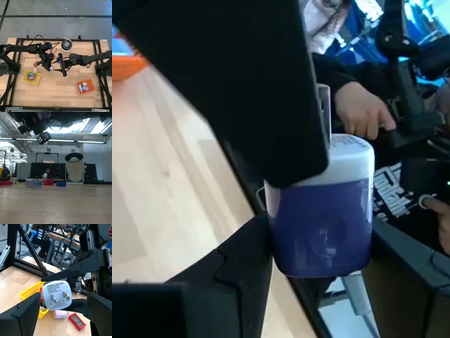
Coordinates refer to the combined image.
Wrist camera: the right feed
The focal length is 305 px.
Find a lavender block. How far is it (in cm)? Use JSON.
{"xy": [322, 211], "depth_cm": 7.5}
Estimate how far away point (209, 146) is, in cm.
46.6
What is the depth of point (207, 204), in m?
0.400
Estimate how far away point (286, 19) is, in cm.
4.6
